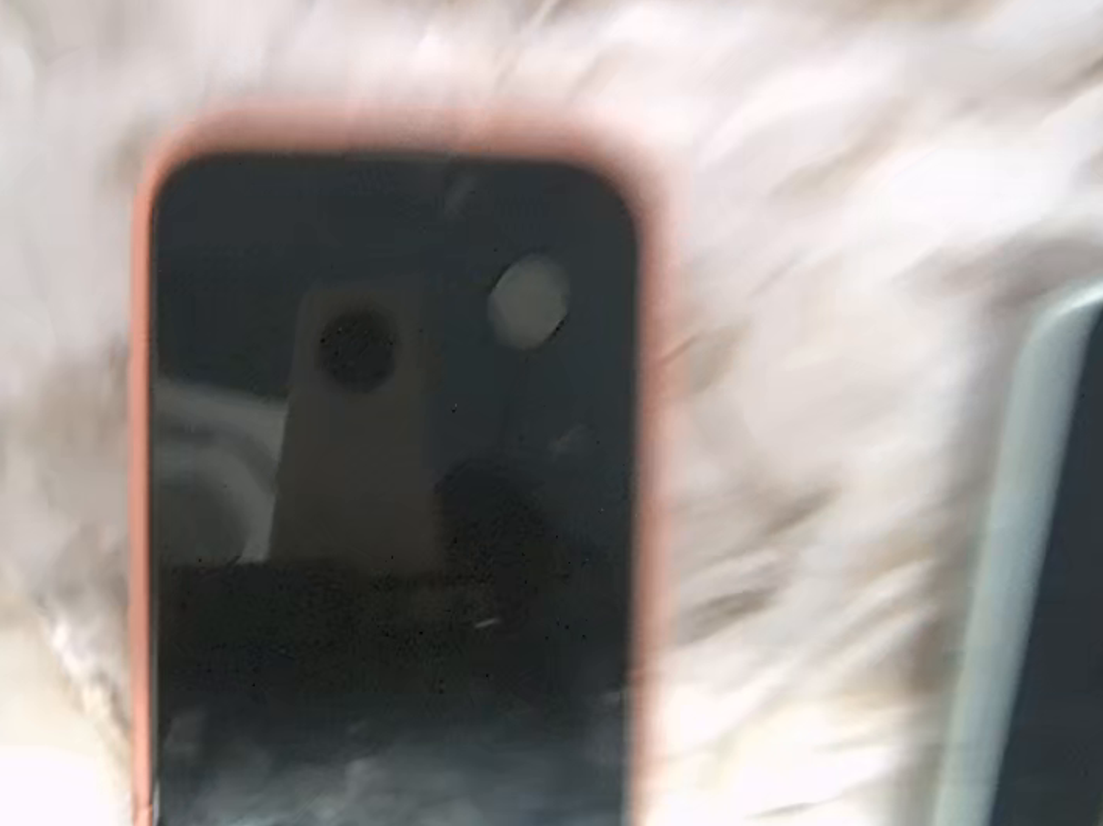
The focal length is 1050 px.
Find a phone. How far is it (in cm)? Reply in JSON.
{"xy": [387, 281], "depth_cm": 14.2}
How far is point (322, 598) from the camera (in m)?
0.14
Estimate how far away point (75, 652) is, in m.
0.15
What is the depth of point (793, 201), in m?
0.16
